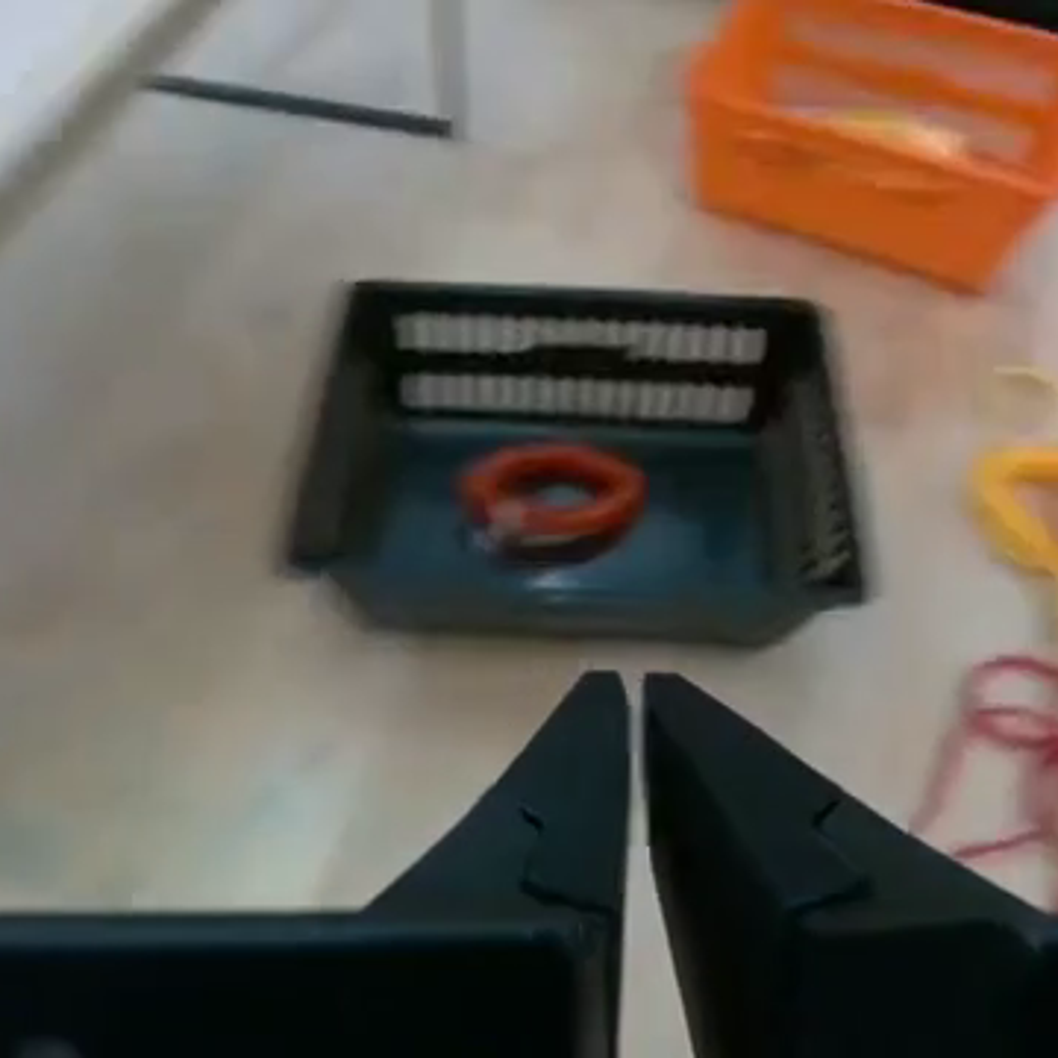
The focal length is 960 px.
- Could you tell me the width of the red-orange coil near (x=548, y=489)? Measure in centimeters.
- Maybe 4.0 centimeters.
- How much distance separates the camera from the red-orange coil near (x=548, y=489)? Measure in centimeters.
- Estimated at 32.3 centimeters.
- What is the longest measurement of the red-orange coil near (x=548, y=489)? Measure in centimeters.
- Maybe 5.8 centimeters.
